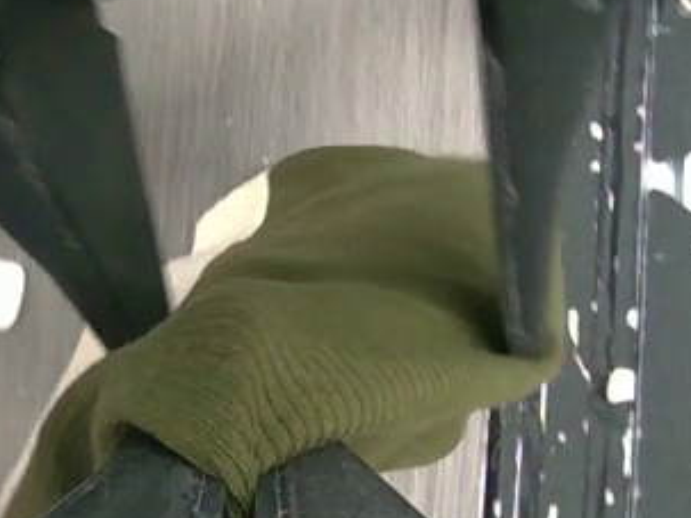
camera to the point at (224, 505) distance pls
(a) 9.3 cm
(b) 4.5 cm
a
Distance of the point at (639, 19) relative to the point at (224, 505)?
(a) 19.7 cm
(b) 42.0 cm
(c) 28.8 cm
b
What is the depth separation between the point at (258, 468) and the point at (281, 67), the farther of the two?
(a) 144.2 cm
(b) 34.5 cm
(c) 70.5 cm
(d) 16.9 cm
b
How far do you reckon the point at (295, 418) is from the point at (281, 67)?
(a) 35.1 cm
(b) 56.3 cm
a
Let me know the depth of the point at (639, 19).
(a) 46.4 cm
(b) 22.6 cm
(c) 11.0 cm
(d) 95.5 cm
a
what depth is the point at (350, 409) at
(a) 18.2 cm
(b) 11.6 cm
(c) 28.6 cm
(d) 45.0 cm
b
what depth is the point at (502, 338) at
(a) 7.1 cm
(b) 17.0 cm
(c) 11.0 cm
b
Would you say the point at (295, 418) sits under 26 cm away from the camera?
(a) No
(b) Yes
b
